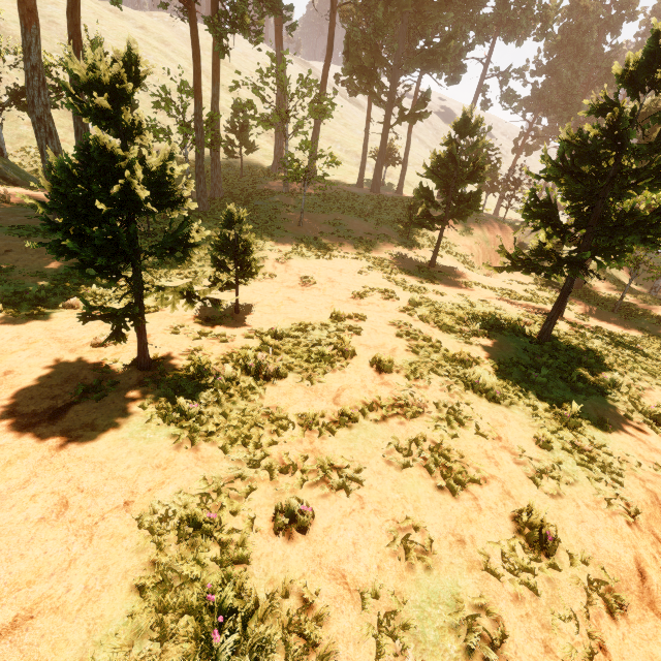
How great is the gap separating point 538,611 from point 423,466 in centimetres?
241

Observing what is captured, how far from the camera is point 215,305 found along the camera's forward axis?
7.24 meters

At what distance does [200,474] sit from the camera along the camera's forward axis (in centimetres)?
538

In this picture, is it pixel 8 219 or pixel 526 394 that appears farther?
pixel 8 219

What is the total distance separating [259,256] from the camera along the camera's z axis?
1758 cm

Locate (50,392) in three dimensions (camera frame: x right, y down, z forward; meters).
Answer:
(-5.69, 1.27, 6.71)

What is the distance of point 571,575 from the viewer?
5000mm

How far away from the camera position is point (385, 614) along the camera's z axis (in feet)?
13.3

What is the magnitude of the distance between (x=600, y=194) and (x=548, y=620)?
11064 mm

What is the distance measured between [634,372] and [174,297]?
1435 centimetres

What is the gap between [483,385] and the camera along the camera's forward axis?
8695mm

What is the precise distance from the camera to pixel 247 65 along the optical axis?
6041 centimetres

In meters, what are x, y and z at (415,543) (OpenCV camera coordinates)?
(1.25, 3.13, 4.86)

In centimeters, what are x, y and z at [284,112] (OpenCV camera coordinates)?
(-350, -1663, 2516)

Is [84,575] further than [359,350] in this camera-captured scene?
No

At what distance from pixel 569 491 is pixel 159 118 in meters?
46.3

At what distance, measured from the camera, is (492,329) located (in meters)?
12.3

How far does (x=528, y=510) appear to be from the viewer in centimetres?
567

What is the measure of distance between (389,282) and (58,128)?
1385 inches

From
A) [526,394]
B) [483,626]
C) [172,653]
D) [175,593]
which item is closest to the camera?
[172,653]

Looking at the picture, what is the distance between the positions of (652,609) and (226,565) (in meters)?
6.35

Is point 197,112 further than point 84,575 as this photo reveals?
Yes

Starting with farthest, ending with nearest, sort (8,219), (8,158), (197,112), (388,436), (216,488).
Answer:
(8,158)
(197,112)
(8,219)
(388,436)
(216,488)
